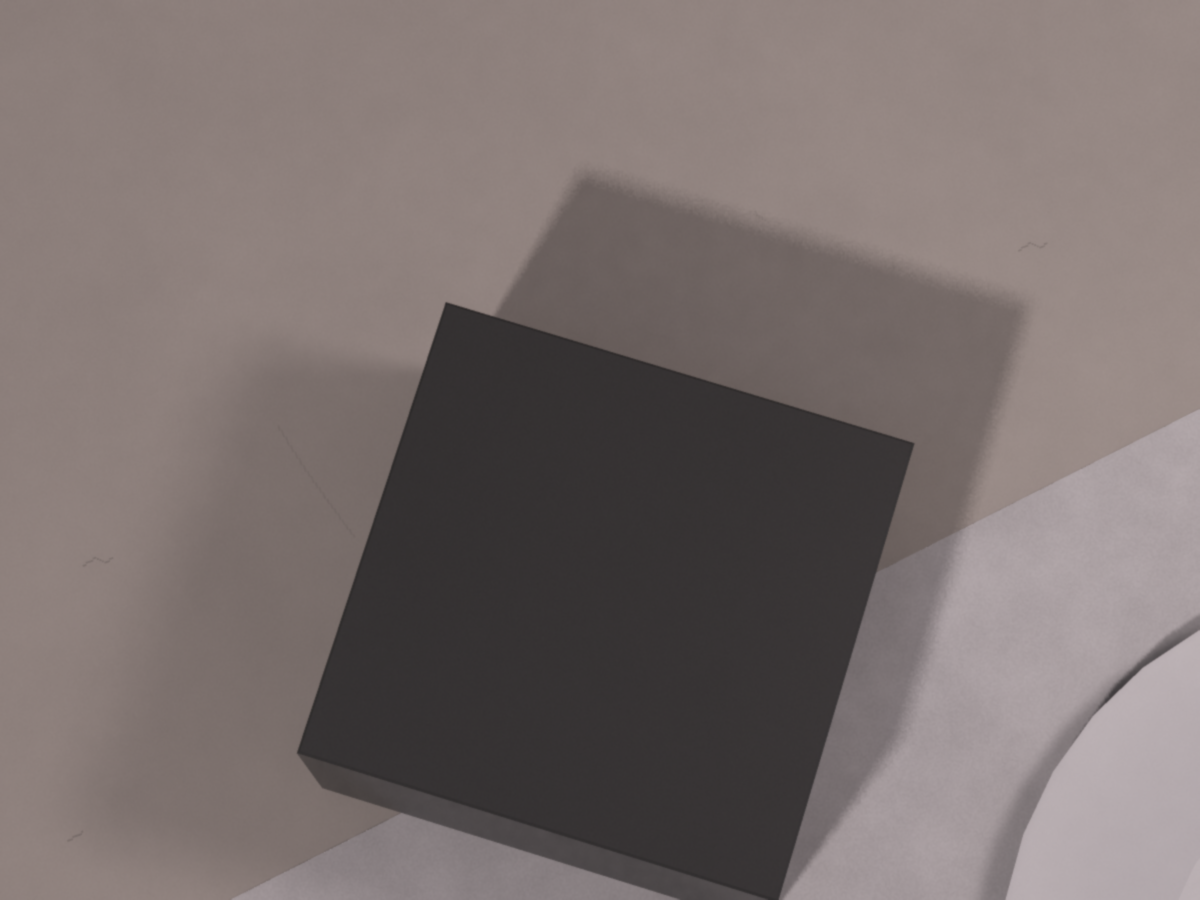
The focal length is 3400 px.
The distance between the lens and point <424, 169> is 1050 millimeters.
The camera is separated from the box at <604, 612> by 932 millimeters.
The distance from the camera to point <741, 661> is 929 millimeters.
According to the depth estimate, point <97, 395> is 1035 millimeters from the camera.
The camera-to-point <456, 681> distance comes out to 928 millimeters.
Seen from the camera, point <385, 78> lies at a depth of 1056 millimeters.
